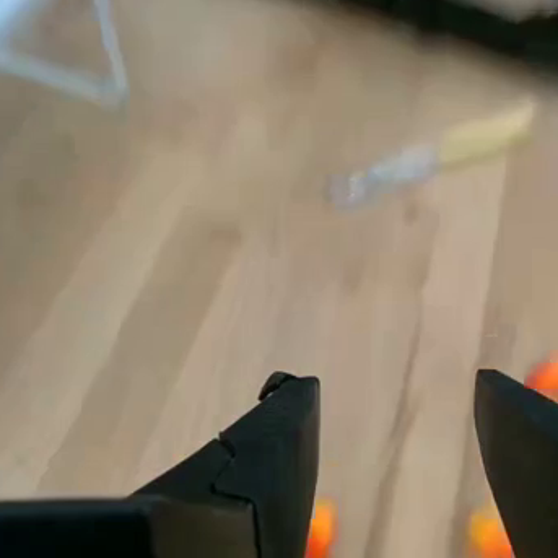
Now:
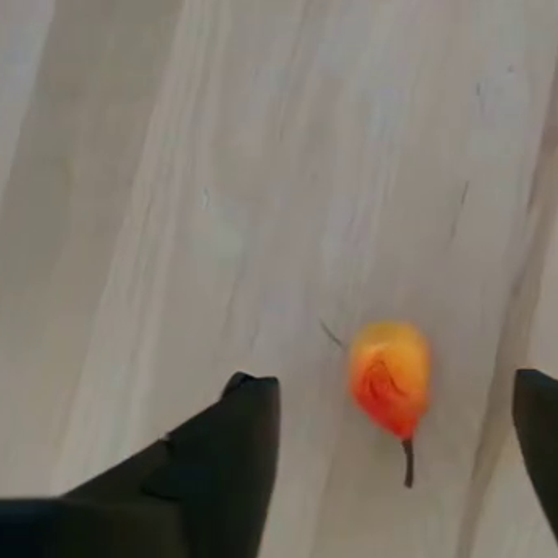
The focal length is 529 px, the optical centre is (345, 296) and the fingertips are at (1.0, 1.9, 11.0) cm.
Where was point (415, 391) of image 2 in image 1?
[326, 541]
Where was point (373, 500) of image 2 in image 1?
out of view
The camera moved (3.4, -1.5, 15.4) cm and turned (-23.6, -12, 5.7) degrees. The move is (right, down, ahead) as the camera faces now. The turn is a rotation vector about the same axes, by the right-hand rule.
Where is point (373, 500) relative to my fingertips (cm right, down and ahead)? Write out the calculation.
Match in image 1: out of view, so can't triangulate
Depth by eye ≈ 17.5 cm
Right of the camera = (x - centre x) × depth / focal length = (373 - 345) × 17.5 / 529 = 0.9 cm
Down from the camera = (y - centre y) × depth / focal length = (500 - 296) × 17.5 / 529 = 6.7 cm
From the fingertips = (right, down, depth) - fingertips = (0.9, 6.7, 17.5) - (1.0, 1.9, 11.0) = (-0.1, 4.8, 6.5) cm
Between the fingers? no
